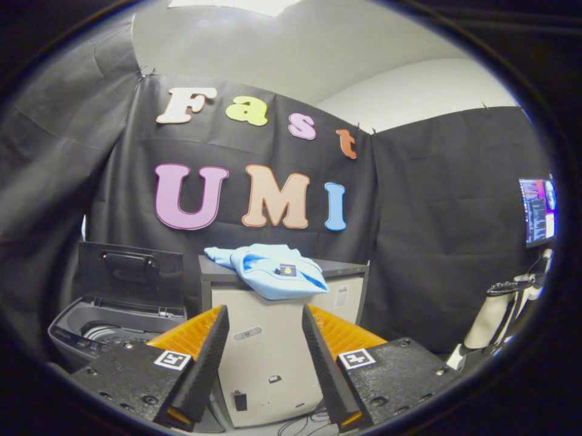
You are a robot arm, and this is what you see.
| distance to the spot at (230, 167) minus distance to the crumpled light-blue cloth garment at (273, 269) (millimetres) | 467 |
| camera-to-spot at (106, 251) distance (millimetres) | 360 |
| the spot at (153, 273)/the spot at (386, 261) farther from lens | spot at (386, 261) |
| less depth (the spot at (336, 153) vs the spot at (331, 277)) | spot at (331, 277) |
